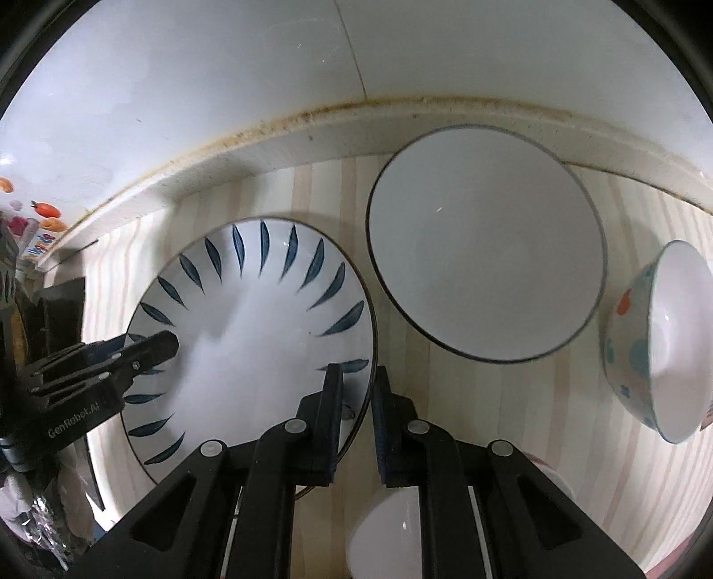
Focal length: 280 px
Is the small white dish at column 392, row 530 located more distant from the camera compared to the point at column 351, row 489?
[a] No [b] Yes
a
Which one's further back, the point at column 319, row 150 or the point at column 331, row 275?
[a] the point at column 331, row 275 [b] the point at column 319, row 150
b
Taking 9.1 inches as the threshold, is the point at column 185, row 446 beyond it from the camera?
[a] No [b] Yes
a
Compared with the point at column 437, row 372, is the point at column 432, row 451 closer to the camera?
[a] Yes [b] No
a
Estimate the camera's range to the point at column 409, row 457.
[a] 5.6 inches [b] 2.6 inches
b
